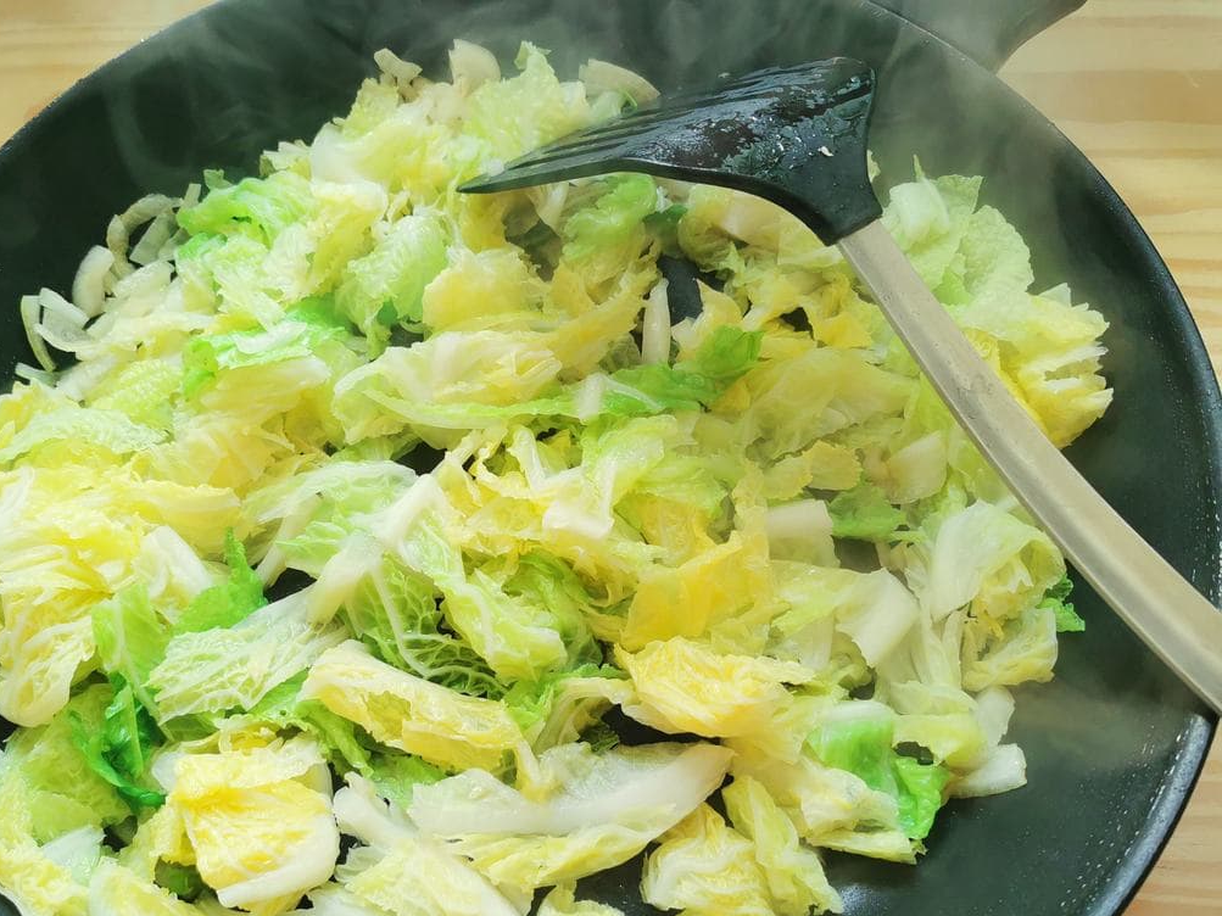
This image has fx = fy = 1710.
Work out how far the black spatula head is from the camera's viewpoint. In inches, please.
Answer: 13.2 inches
